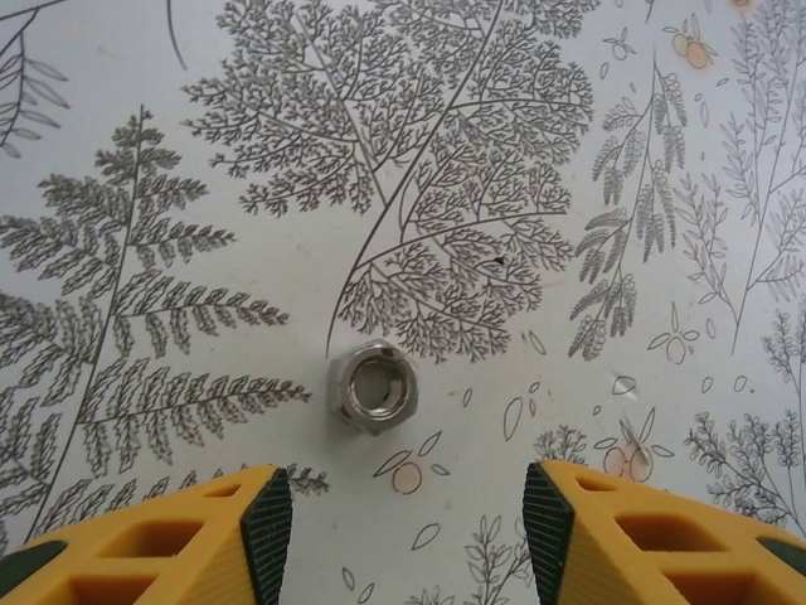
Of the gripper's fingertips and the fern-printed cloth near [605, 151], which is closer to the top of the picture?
the fern-printed cloth near [605, 151]

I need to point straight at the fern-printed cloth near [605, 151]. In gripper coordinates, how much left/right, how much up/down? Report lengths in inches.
right: 2.4; up: 1.9

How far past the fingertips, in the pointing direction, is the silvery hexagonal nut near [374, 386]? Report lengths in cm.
2.5

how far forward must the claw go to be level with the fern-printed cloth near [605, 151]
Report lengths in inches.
3.5

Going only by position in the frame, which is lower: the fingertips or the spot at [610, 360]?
the fingertips

